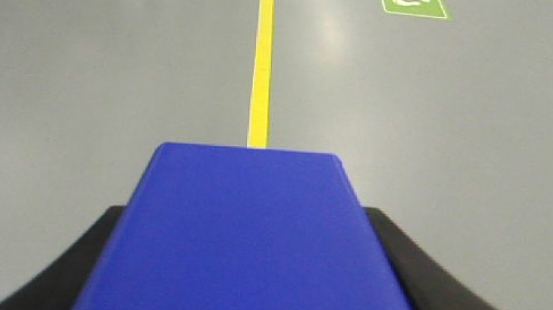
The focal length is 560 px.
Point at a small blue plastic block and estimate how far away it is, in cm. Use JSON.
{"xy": [243, 282], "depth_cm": 8.4}
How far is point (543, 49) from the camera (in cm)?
219.6
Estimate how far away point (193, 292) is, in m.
0.08
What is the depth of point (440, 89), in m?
1.91
